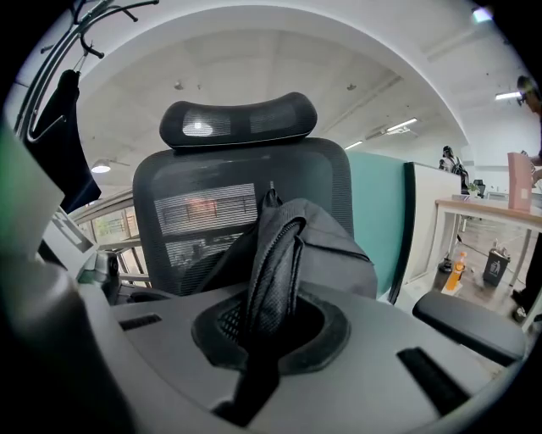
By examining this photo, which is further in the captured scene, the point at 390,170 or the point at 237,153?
the point at 390,170

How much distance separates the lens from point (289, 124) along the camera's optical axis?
0.26 meters

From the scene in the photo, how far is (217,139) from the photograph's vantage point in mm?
246

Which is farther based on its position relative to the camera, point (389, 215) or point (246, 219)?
point (389, 215)

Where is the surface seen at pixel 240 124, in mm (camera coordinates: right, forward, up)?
(-82, 261, 219)

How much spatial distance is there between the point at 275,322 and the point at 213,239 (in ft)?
0.64

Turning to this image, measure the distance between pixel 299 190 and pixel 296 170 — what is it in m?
0.04

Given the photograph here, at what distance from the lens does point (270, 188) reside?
259 millimetres

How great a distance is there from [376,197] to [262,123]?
50.2 centimetres

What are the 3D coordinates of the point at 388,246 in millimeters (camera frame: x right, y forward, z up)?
(563, 502, -148)

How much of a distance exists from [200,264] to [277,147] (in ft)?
0.96

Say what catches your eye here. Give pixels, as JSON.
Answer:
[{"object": "black bag", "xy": [315, 242]}]

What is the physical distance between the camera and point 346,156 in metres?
0.29

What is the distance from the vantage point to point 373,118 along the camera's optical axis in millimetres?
2852

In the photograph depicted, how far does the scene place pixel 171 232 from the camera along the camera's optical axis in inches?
8.33

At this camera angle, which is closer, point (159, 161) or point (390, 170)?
point (159, 161)

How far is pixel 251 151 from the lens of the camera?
0.26 meters

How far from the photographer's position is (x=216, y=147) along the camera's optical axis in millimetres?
250
